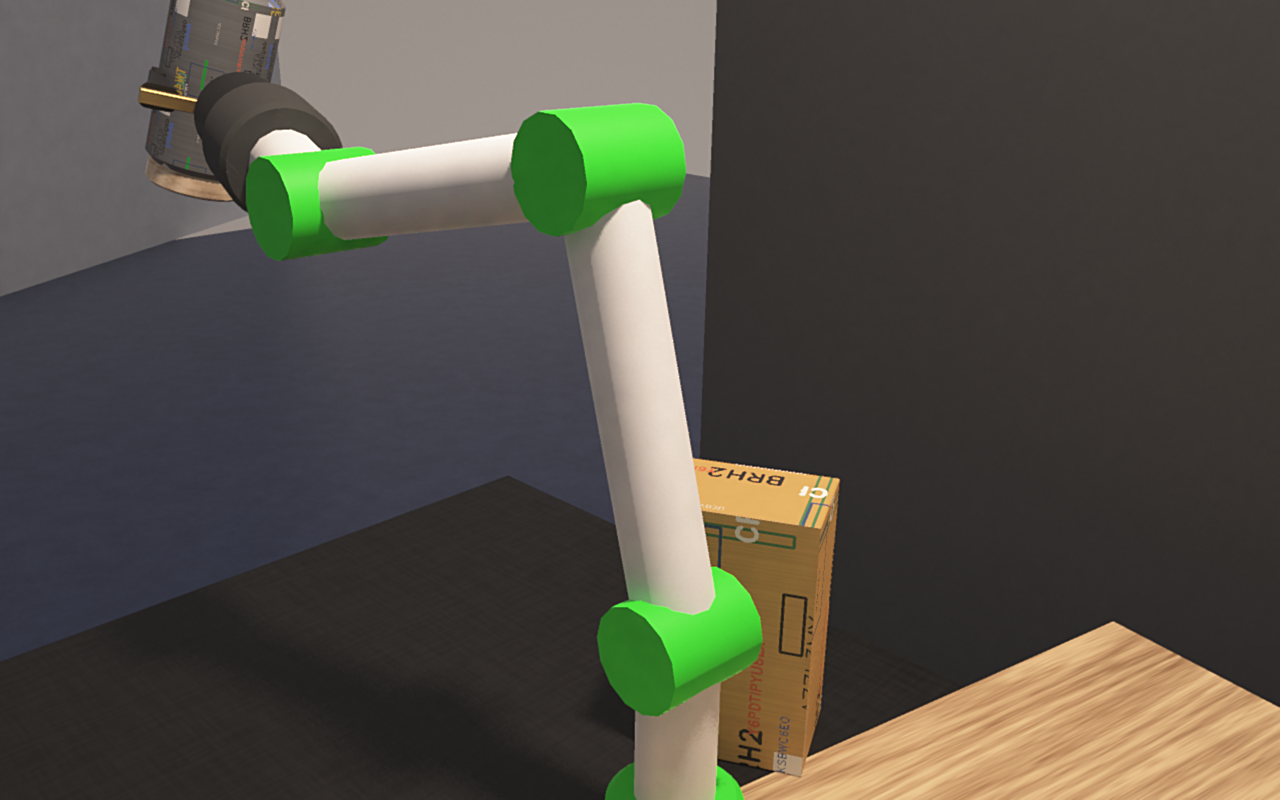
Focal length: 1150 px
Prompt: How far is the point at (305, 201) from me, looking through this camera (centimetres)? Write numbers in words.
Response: Fifty-eight centimetres

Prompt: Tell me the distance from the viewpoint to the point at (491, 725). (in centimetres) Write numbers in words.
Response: Sixty-nine centimetres

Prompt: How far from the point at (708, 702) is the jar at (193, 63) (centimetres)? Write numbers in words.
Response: Fifty-four centimetres

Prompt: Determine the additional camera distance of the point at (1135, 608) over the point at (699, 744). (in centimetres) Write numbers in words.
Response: Thirty-nine centimetres

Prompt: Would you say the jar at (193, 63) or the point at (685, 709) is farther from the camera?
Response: The jar at (193, 63)

